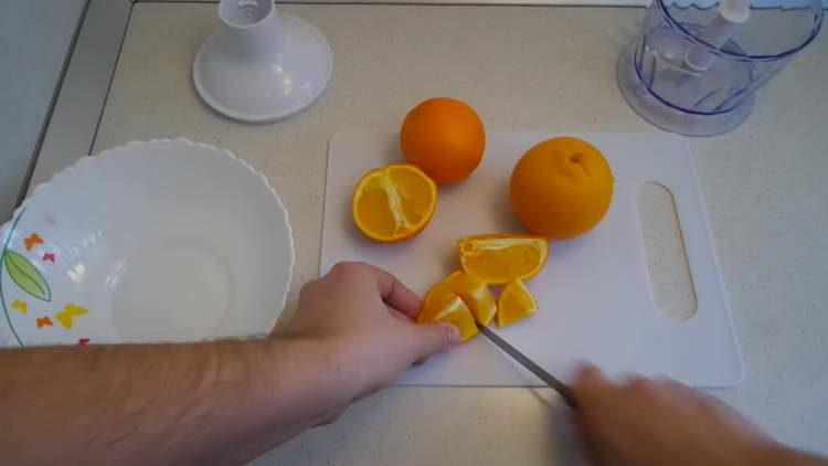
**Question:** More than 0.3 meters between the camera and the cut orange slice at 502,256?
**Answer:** Yes

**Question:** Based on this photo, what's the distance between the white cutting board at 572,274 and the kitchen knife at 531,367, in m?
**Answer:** That's roughly 0.098 meters.

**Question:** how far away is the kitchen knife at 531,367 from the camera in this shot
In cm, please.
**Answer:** It's roughly 59.0 centimeters from the lens.

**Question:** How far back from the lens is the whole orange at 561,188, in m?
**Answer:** I'd say 0.593 meters.

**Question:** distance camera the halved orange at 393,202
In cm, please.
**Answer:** I'd estimate 64.0 centimeters.

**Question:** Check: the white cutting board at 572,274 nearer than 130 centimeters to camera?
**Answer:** Yes

